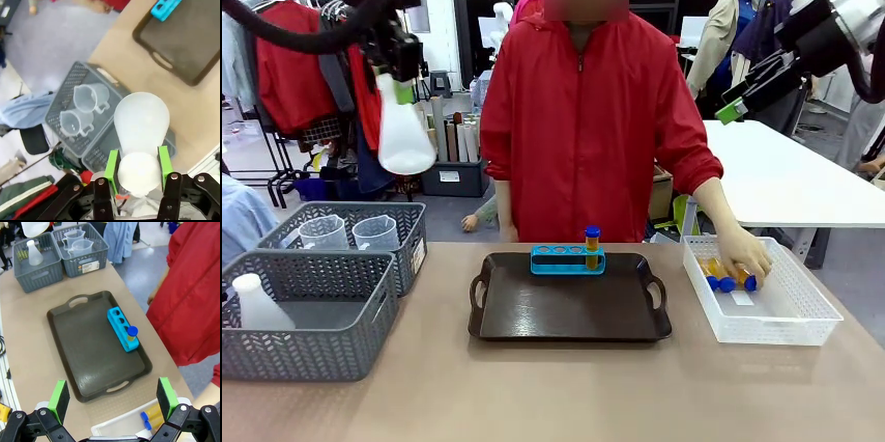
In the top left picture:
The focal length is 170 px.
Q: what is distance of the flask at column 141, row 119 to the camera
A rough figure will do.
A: 19 cm
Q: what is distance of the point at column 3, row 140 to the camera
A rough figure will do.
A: 290 cm
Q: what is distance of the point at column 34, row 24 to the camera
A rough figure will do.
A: 193 cm
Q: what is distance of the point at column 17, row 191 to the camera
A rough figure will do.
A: 111 cm
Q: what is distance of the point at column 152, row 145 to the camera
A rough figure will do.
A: 15 cm
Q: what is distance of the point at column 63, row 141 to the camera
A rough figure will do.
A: 64 cm
